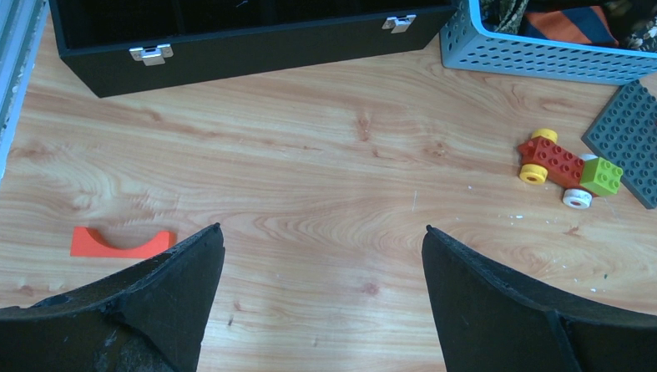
closest to cam between the point at (157, 211) and the point at (536, 168)? point at (157, 211)
Who's farther from the camera here, the point at (540, 105) or the point at (276, 79)? point at (540, 105)
What distance is the point at (402, 150) from the camera at in cm? Number only. 39.9
Let me know the depth of the point at (546, 336). Give it in cm. Number only. 6.7
Checking: how far is the point at (157, 211) from the point at (536, 168) in cm? Number only. 40.2
Depth to the point at (398, 342), please. Give it in cm. Number only. 36.2
